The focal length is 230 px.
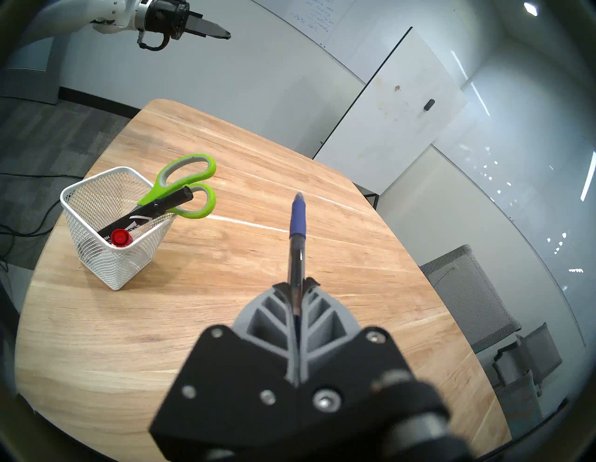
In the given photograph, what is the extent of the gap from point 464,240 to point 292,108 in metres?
2.229

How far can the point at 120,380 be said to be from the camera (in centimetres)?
19.2

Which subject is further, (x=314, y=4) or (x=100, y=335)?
(x=314, y=4)

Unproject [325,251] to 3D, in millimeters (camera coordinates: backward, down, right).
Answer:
(-579, 66, 79)

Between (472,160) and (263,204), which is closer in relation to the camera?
(263,204)

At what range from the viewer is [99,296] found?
0.235m

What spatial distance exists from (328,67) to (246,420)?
2.372 meters

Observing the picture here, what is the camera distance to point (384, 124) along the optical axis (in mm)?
2172

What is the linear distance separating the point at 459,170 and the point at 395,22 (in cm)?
167.9

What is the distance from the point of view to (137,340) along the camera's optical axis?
0.757ft

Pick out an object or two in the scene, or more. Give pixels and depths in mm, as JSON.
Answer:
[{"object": "pen", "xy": [298, 232], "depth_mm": 165}]

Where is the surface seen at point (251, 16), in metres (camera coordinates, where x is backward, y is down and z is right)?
(-1.452, -1.562, -0.329)

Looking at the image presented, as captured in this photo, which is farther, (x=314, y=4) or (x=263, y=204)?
(x=314, y=4)

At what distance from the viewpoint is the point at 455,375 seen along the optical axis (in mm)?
528

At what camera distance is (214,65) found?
1.653 meters

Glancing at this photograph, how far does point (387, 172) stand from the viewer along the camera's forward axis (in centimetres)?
269.3

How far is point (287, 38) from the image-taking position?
5.361 feet

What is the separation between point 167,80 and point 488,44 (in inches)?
137.47
